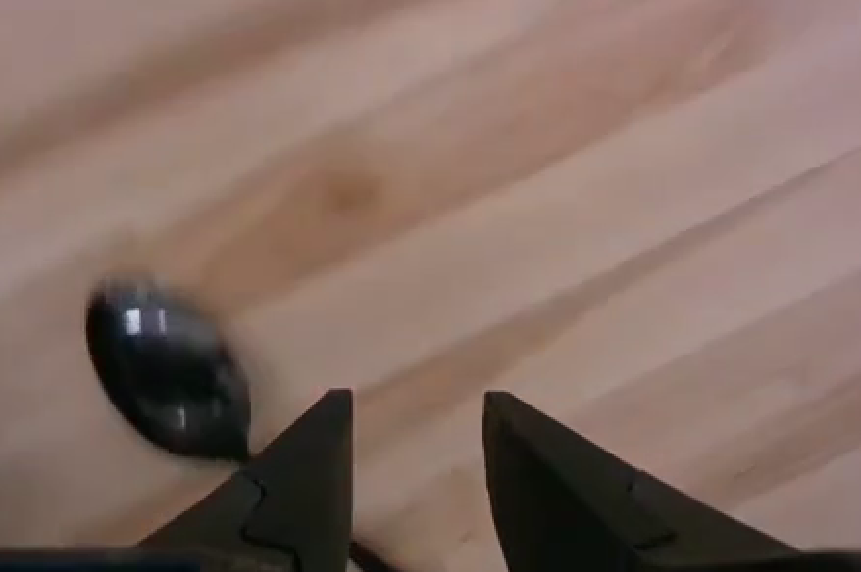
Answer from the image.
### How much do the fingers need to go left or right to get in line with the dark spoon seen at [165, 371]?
0.077 m left

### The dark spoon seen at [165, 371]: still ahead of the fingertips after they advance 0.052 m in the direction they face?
yes

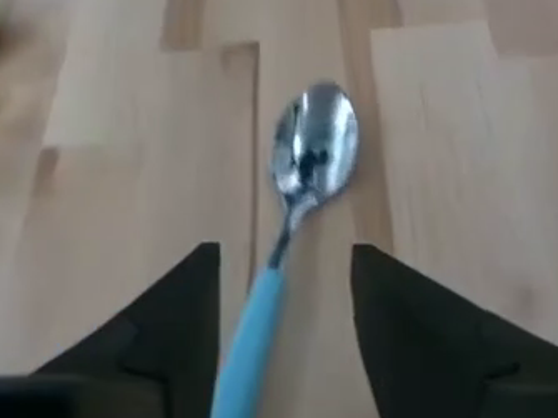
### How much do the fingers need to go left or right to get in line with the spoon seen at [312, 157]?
0.014 m right

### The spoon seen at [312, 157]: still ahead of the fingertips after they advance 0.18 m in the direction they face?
no

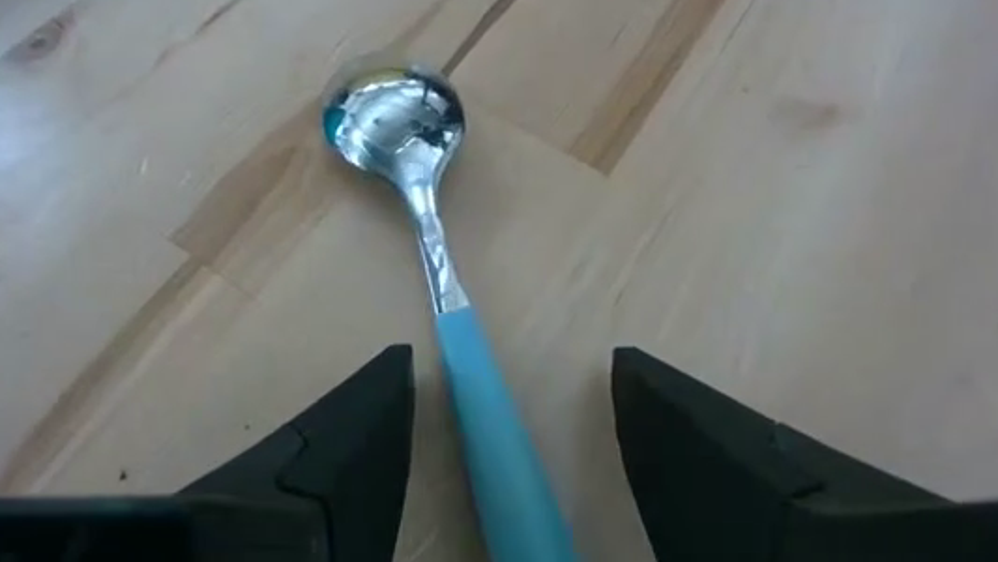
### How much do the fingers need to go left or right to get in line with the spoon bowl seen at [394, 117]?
0.023 m left

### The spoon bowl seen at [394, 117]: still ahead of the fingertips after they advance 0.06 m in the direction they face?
no

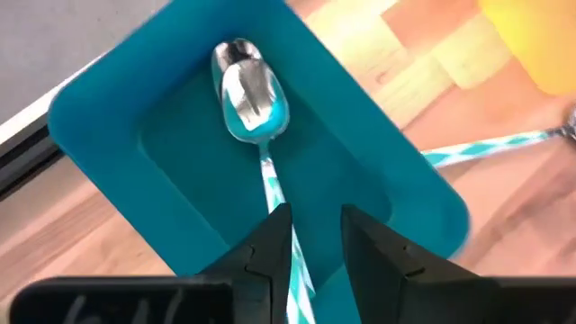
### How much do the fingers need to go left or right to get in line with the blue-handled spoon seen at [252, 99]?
0.034 m left

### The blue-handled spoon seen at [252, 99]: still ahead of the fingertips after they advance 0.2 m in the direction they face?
no

